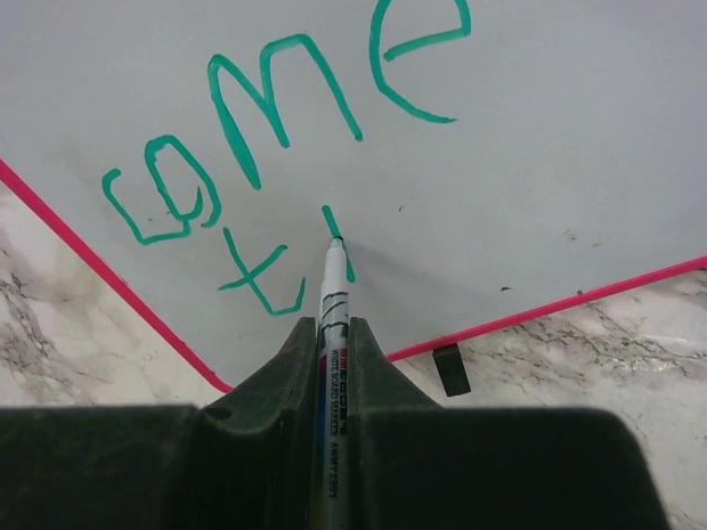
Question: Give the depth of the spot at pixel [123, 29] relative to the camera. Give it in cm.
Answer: 13.7

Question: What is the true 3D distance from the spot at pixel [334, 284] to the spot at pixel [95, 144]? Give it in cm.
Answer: 9.9

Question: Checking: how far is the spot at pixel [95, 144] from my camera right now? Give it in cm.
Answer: 15.9

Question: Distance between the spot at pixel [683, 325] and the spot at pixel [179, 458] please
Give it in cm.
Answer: 26.0

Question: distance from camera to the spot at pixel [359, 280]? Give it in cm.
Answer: 20.3

